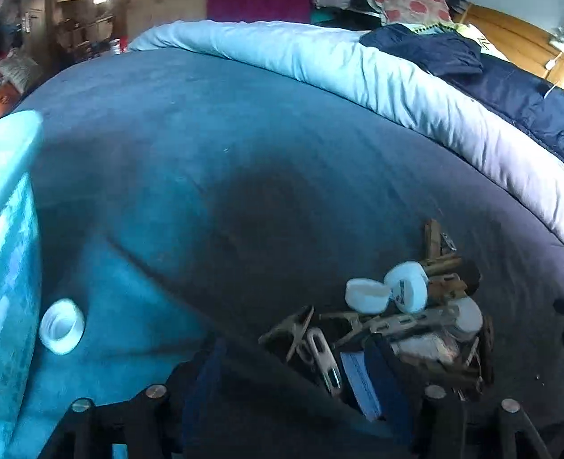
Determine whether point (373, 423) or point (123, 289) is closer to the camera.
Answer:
Point (373, 423).
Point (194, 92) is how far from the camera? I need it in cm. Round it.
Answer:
Approx. 43 cm.
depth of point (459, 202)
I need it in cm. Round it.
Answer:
Approx. 29 cm.
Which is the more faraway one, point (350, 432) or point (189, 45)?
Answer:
Point (189, 45).
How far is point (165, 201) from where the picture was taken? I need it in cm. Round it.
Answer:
Approx. 23 cm.
